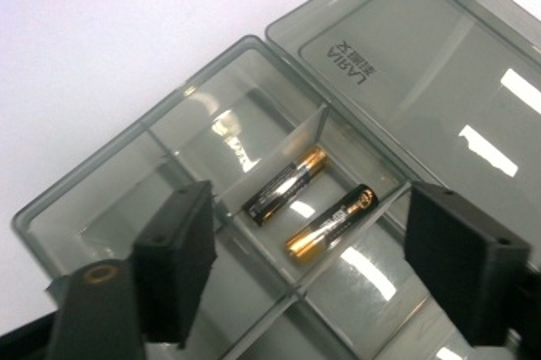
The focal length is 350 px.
[request] To help a person at the camera spot the lid, should I tell them it's left or right of the black-and-gold battery at pixel (317, 236)?
[reply] right
[request] Shifting my gaze from the black-and-gold battery at pixel (317, 236) to the lid in this shot, do my eyes move left or right?
[reply] right
